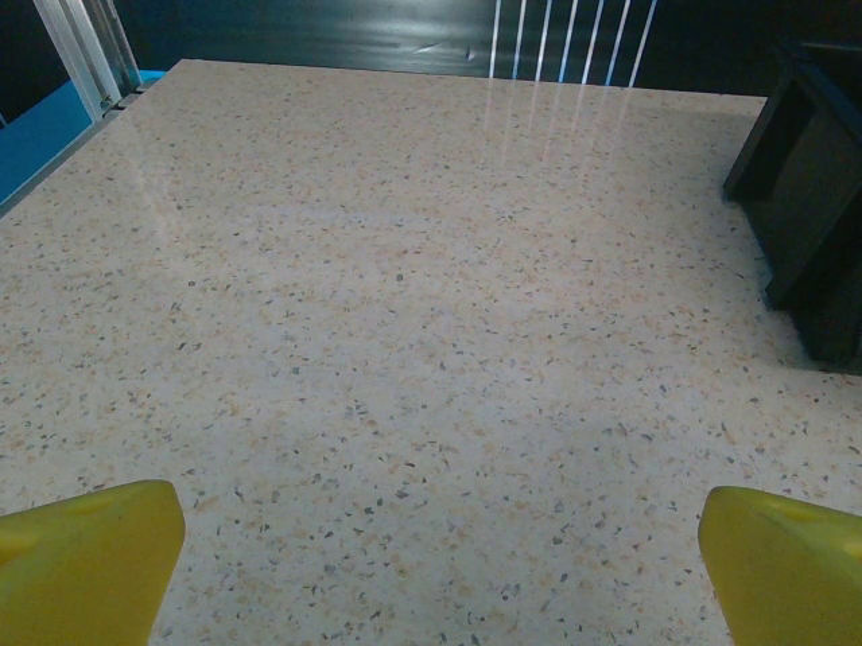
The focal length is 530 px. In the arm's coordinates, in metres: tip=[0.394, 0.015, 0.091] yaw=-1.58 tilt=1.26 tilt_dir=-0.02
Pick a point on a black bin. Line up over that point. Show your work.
Black bin: pixel (795, 178)
Spot straight below the gripper: (426, 638)
Gap right in the picture ≈ 0.168 m
Gap up in the picture ≈ 0.183 m
Picture right, in the arm's axes = (cos(yaw), sin(yaw)) = (cos(-1.58), sin(-1.58)) = (-0.009, -1.000)
Picture up, in the arm's axes = (-sin(yaw), cos(yaw)) = (1.000, -0.009)
Move = gap right × picture right + gap up × picture up = 0.168 × (-0.009, -1.000) + 0.183 × (1.000, -0.009) = (0.181, -0.170) m
Goal = tip + move = (0.394, 0.015) + (0.181, -0.170) = (0.575, -0.155) m
Length of the move = √(0.181² + (-0.170)²) = 0.248 m
Lined up before moving (within 0.02 m)? 0.248 ≥ 0.02, so no
